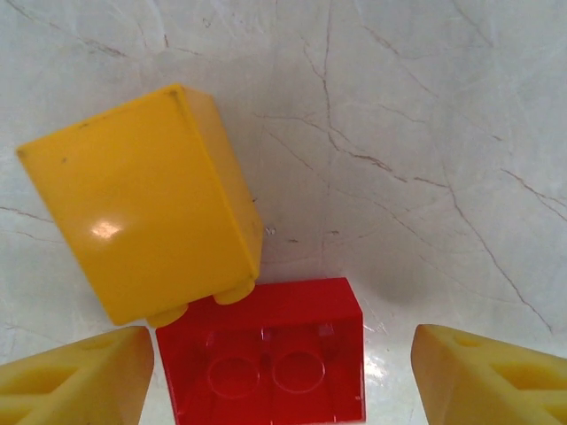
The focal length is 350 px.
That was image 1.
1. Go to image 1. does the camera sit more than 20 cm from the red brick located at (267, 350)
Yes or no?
No
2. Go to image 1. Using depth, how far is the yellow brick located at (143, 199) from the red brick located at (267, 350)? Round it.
~5 cm
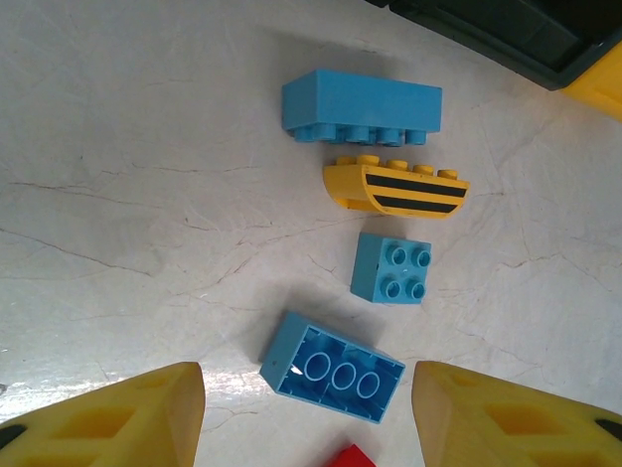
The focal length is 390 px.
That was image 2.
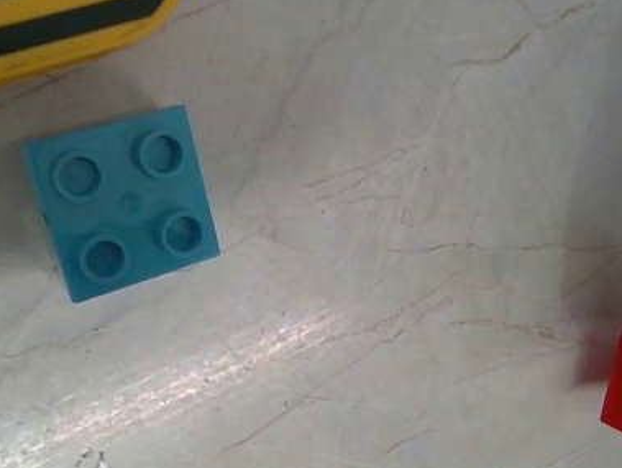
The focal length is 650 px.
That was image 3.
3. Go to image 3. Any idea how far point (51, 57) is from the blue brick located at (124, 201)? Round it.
~3 cm
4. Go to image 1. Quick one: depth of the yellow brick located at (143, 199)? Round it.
~6 cm
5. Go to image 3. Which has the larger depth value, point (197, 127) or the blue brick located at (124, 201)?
Point (197, 127)
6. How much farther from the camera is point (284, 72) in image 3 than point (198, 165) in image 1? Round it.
9 cm
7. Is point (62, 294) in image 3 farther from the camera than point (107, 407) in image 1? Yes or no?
Yes
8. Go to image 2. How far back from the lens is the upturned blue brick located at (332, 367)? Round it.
~18 cm
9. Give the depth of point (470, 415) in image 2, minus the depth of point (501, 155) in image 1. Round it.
-3 cm
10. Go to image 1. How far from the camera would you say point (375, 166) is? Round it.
~9 cm
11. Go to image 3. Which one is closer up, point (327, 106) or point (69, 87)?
Point (69, 87)
